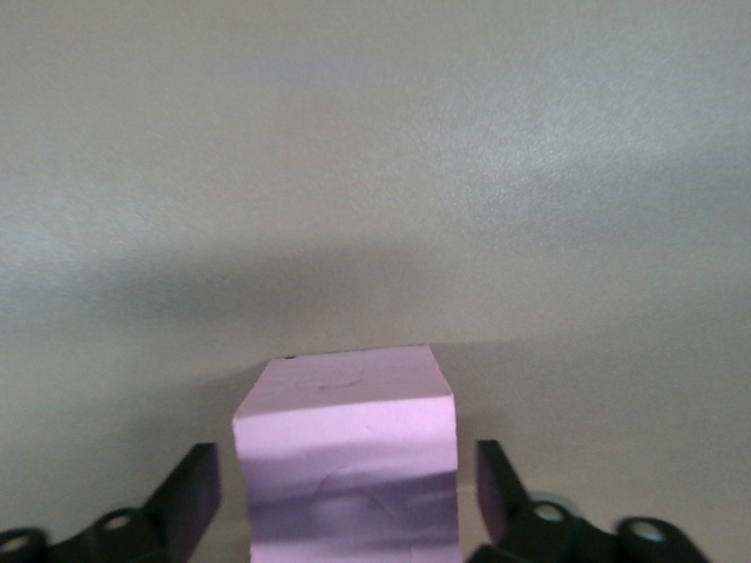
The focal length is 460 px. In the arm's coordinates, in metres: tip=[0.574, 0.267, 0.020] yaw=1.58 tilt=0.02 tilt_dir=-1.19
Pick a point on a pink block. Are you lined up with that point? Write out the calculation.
Pink block: pixel (345, 436)
Going straight down, the gripper lands at: (348, 448)
Error right in the picture ≈ 0.003 m
Error up in the picture ≈ 0.023 m
Picture right, in the arm's axes = (cos(yaw), sin(yaw)) = (cos(1.58), sin(1.58)) = (-0.009, 1.000)
Picture up, in the arm's axes = (-sin(yaw), cos(yaw)) = (-1.000, -0.009)
Move = error right × picture right + error up × picture up = 0.003 × (-0.009, 1.000) + 0.023 × (-1.000, -0.009) = (-0.023, 0.003) m
Target = tip + move = (0.574, 0.267) + (-0.023, 0.003) = (0.551, 0.270) m
Length of the move = √((-0.023)² + 0.003²) = 0.023 m
Lined up (within 0.02 m)? 0.023 ≥ 0.02, so no
